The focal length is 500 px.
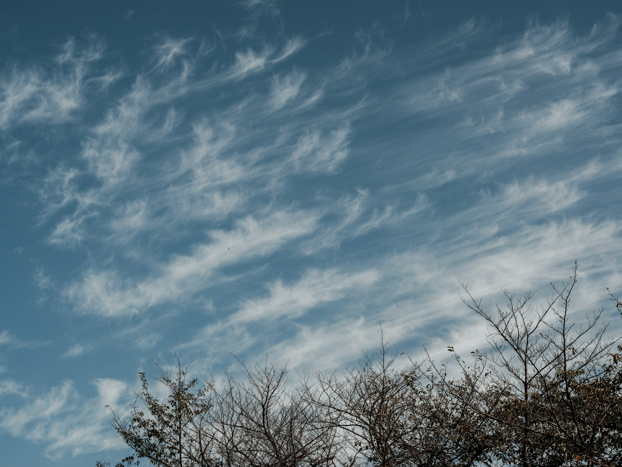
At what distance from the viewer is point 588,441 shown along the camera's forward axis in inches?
424

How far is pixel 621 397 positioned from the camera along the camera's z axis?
11.1 metres

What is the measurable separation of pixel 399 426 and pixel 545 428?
3.47 metres

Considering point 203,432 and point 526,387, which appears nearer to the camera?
point 526,387

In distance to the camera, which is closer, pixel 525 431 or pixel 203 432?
pixel 525 431

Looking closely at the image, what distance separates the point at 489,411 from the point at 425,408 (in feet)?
5.31

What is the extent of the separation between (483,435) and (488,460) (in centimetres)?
91

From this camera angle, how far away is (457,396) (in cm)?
1229

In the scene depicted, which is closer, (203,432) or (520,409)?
(520,409)

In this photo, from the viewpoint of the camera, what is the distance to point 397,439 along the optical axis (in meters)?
12.5

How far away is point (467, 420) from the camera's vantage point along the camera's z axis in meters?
12.2

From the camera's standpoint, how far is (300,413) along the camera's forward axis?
13597 mm

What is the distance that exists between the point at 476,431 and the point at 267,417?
5430 mm

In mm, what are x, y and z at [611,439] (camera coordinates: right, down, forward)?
(6586, 4521, 10798)

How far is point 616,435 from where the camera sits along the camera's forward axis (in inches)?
426

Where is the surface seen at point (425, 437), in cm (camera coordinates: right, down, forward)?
(294, 523, 1280)

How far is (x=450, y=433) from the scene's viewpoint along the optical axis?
1245 cm

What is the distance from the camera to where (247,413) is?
13676 millimetres

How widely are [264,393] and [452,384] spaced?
505cm

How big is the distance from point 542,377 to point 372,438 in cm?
443

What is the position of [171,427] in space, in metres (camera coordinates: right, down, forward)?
(-4.58, 6.37, 16.57)
